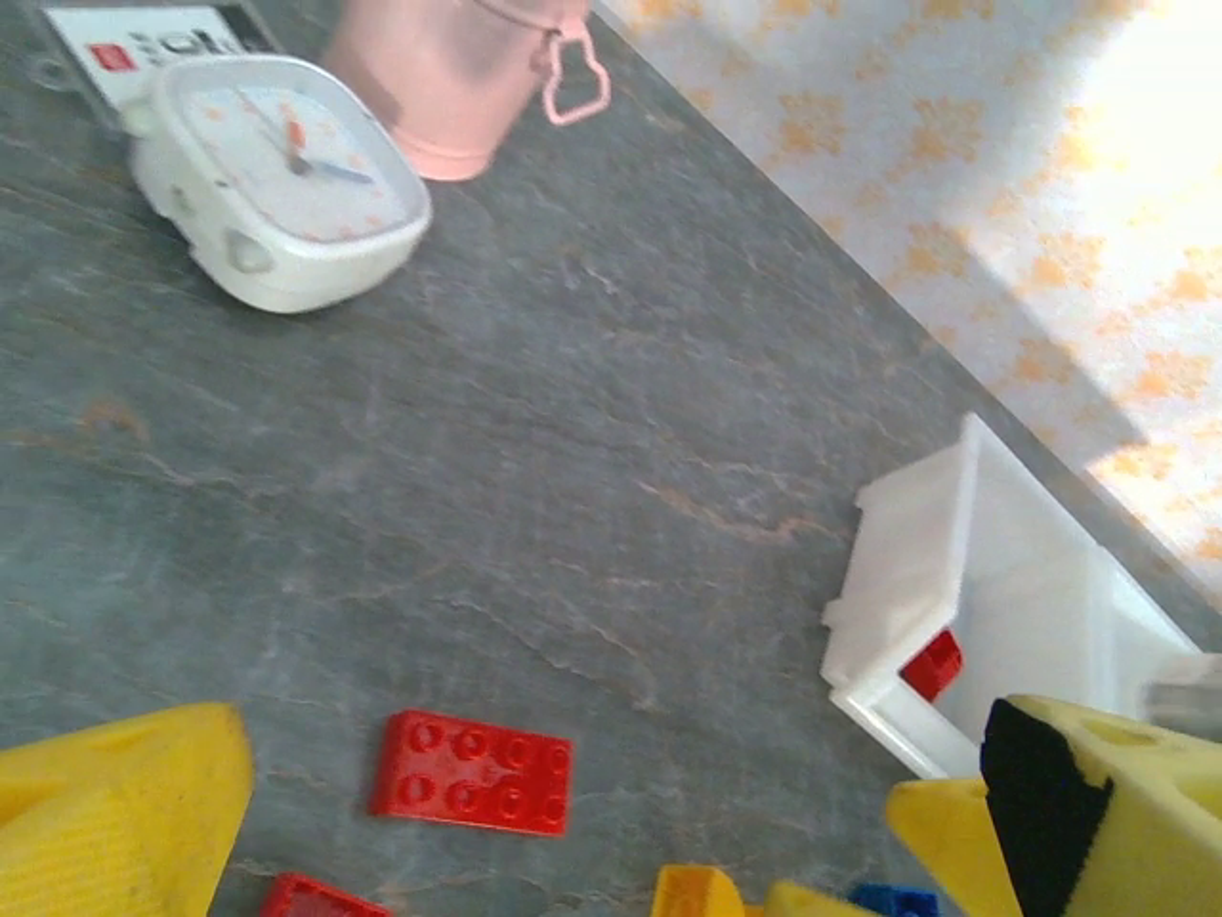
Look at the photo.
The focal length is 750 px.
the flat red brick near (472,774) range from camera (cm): 24.6
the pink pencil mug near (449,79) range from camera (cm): 31.9
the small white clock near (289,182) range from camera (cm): 27.8
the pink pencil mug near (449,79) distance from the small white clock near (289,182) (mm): 89
